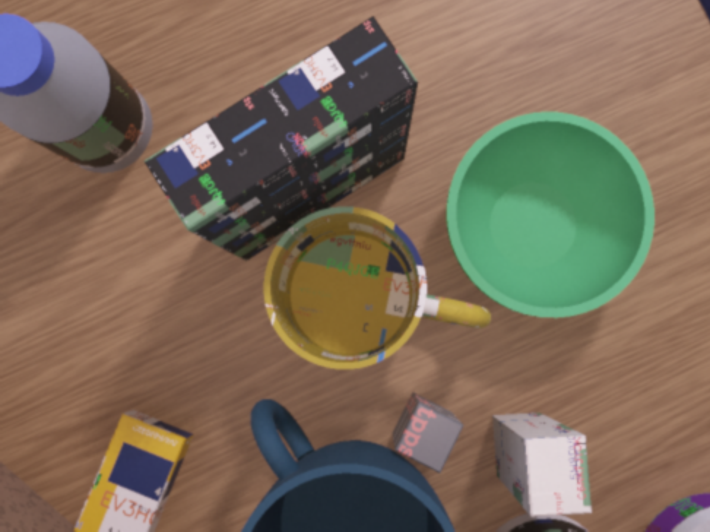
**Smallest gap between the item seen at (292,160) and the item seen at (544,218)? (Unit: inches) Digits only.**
1

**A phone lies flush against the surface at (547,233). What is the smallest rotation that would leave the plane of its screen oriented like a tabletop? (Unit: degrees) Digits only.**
0

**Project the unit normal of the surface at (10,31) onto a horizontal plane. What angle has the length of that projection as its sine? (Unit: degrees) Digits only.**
0

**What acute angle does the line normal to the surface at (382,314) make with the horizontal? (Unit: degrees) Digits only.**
90

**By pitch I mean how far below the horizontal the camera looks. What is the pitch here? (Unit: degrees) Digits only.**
85

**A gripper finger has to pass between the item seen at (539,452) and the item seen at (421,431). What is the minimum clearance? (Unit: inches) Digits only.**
1

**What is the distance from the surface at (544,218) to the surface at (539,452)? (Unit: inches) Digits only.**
6

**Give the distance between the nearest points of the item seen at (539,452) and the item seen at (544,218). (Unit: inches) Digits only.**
2

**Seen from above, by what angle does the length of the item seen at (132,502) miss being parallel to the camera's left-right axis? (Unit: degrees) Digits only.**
68

